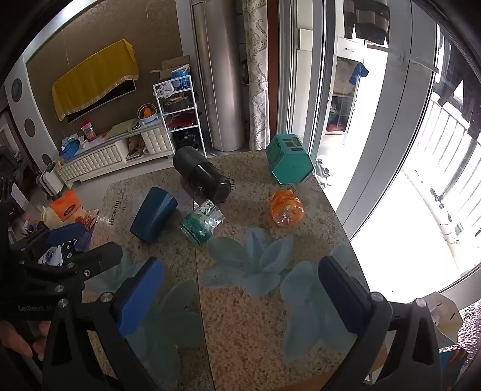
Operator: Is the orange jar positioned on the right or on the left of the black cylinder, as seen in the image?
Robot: right
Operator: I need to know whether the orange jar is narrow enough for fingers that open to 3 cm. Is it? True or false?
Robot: False.
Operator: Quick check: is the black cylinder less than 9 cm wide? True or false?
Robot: True.
